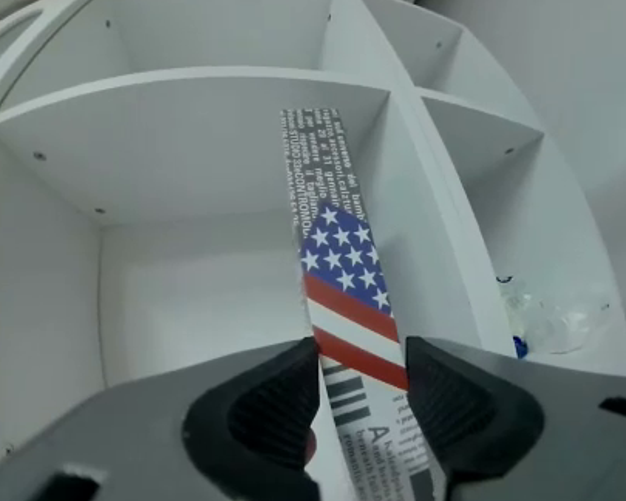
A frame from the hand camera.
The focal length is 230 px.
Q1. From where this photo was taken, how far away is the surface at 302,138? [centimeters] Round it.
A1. 11 cm

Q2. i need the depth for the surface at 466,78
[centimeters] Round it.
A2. 33 cm

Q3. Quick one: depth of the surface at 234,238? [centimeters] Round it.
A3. 35 cm

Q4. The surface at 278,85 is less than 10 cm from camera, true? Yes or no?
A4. No

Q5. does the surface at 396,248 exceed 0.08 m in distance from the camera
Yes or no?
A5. Yes

